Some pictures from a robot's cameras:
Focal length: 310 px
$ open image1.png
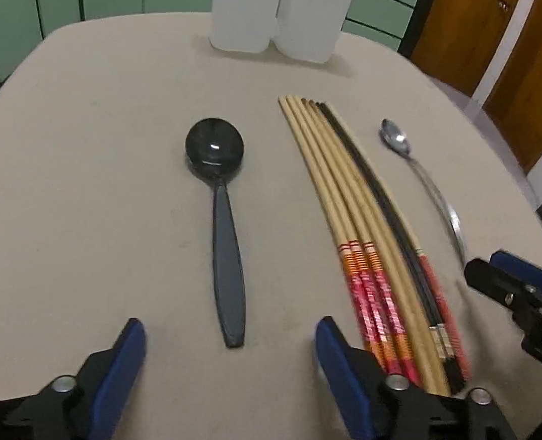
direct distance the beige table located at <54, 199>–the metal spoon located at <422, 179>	26.5 centimeters
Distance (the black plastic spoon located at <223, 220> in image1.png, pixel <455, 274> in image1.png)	15.5 centimeters
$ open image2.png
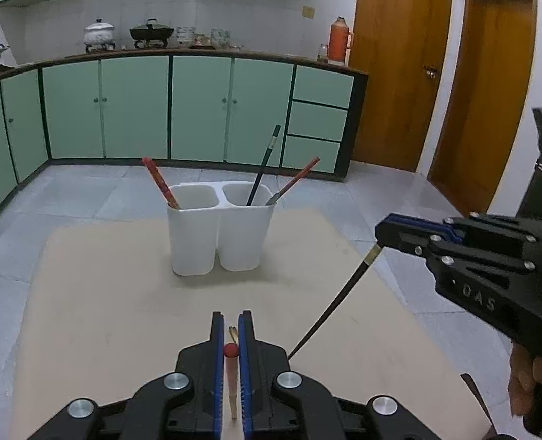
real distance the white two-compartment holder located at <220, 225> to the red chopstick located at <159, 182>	11.8 centimeters
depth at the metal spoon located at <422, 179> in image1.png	23.3 centimeters
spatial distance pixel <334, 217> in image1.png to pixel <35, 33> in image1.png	190.8 centimeters
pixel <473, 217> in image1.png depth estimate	22.5 centimeters
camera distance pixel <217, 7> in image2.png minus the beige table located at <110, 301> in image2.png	148.5 centimeters
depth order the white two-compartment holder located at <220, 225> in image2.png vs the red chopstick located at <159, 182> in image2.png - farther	The white two-compartment holder
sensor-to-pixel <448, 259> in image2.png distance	14.3 centimeters
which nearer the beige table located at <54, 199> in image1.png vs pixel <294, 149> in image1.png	The beige table located at <54, 199> in image1.png
